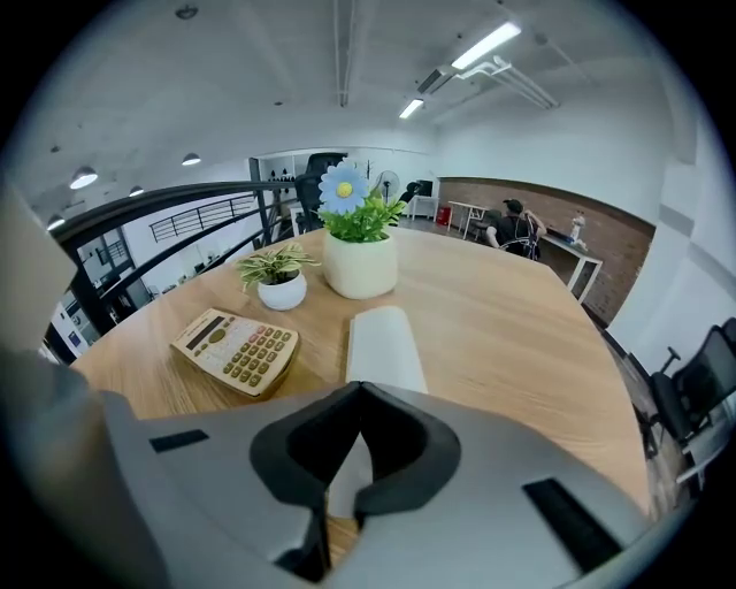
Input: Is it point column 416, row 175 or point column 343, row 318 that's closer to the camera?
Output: point column 343, row 318
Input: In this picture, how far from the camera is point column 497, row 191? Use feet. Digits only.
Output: 8.7
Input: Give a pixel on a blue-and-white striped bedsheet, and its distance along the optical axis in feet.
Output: not in the image
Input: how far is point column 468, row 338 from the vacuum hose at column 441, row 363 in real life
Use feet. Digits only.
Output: not in view
